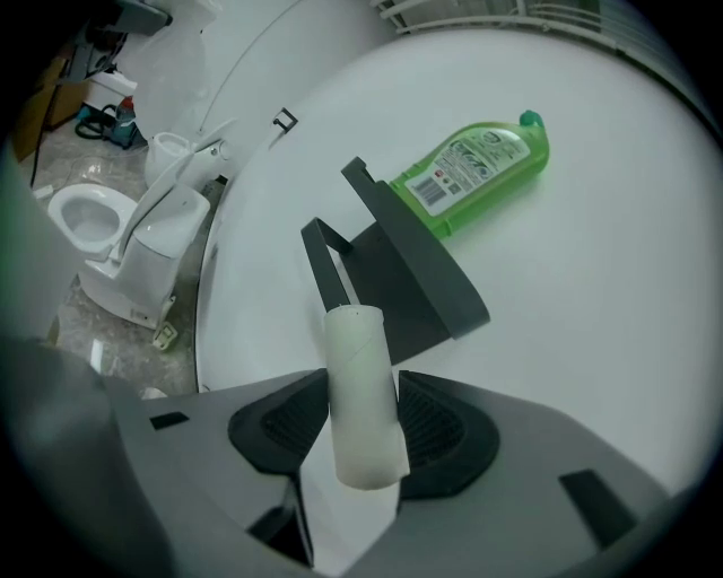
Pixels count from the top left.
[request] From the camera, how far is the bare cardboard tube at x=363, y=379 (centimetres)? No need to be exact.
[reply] 10 cm
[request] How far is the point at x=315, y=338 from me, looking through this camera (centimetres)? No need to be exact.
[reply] 23 cm
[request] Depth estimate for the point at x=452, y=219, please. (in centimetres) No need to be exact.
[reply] 14 cm
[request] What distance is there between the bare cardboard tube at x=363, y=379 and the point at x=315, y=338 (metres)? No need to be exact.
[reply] 0.15 m
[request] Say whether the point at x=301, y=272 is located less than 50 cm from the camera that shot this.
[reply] yes
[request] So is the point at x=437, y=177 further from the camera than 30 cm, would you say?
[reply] no
